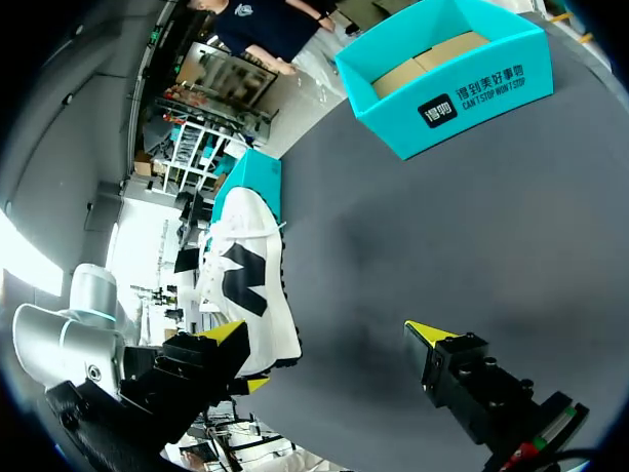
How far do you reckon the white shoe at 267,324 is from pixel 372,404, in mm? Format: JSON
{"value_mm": 263}
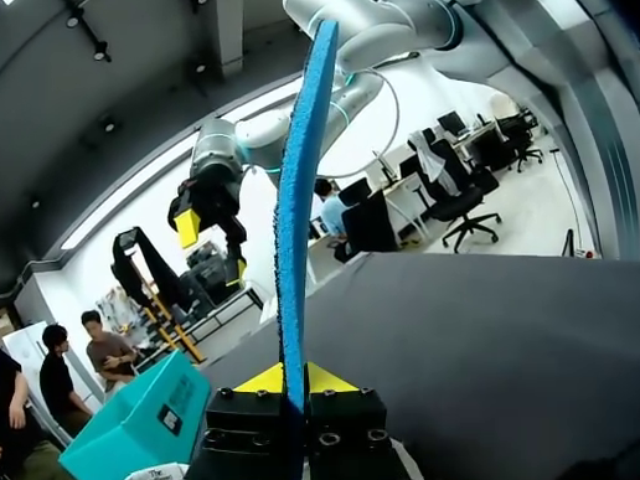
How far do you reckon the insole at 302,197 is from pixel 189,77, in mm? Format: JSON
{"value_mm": 3584}
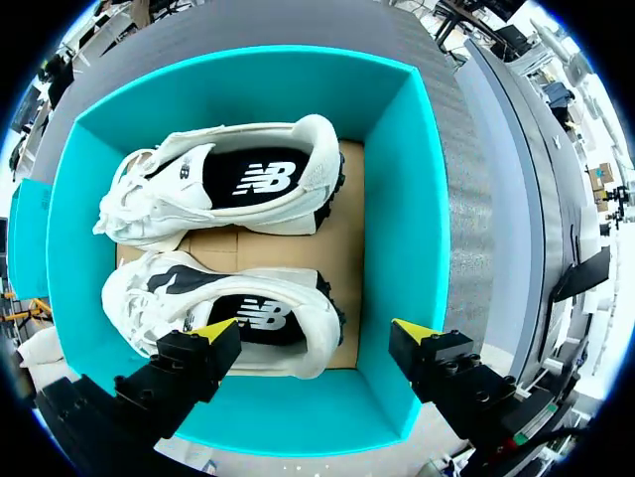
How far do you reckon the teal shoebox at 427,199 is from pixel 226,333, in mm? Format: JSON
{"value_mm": 137}
